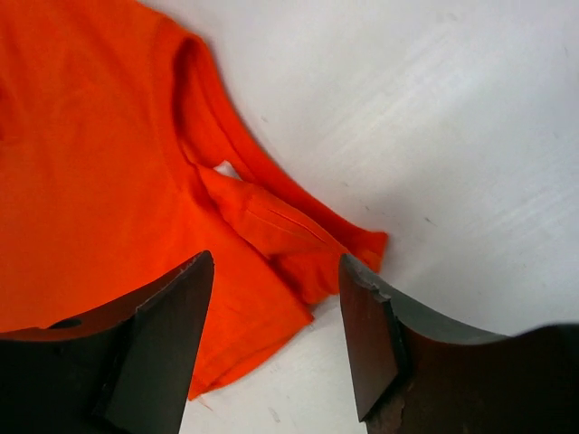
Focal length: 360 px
Prompt: How far are pixel (242, 222) and pixel (32, 366) from each other in inches?
Response: The estimated distance from pixel (32, 366) to pixel (242, 222) is 7.3 inches.

Prompt: So how far away from us is pixel (32, 366) in this picture in inches?
Response: Pixel (32, 366) sits 1.9 inches from the camera.

Prompt: How far apart, point to point, are pixel (160, 212) and pixel (152, 170) in inches?
Response: The distance from pixel (160, 212) to pixel (152, 170) is 1.3 inches.

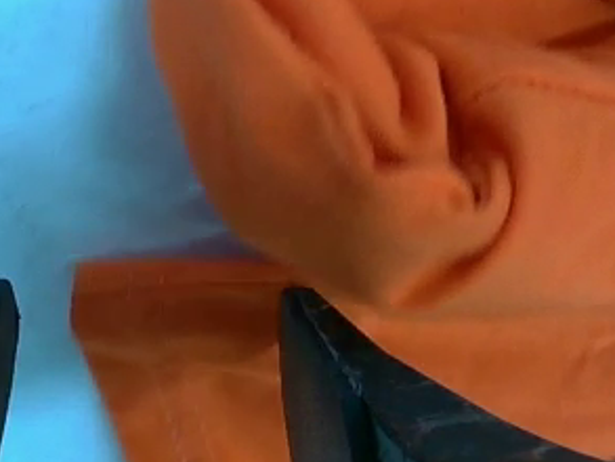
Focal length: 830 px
Prompt: How far are pixel (202, 389) and pixel (246, 437) from each other in inches?
Response: The estimated distance from pixel (246, 437) to pixel (202, 389) is 0.6 inches.

Prompt: So how far away from us is pixel (223, 116) in this picture in inches?
Response: Pixel (223, 116) sits 5.1 inches from the camera.

Prompt: How far apart, point to point, are pixel (368, 435) and pixel (607, 410) in inches?
Response: The distance from pixel (368, 435) to pixel (607, 410) is 4.4 inches.

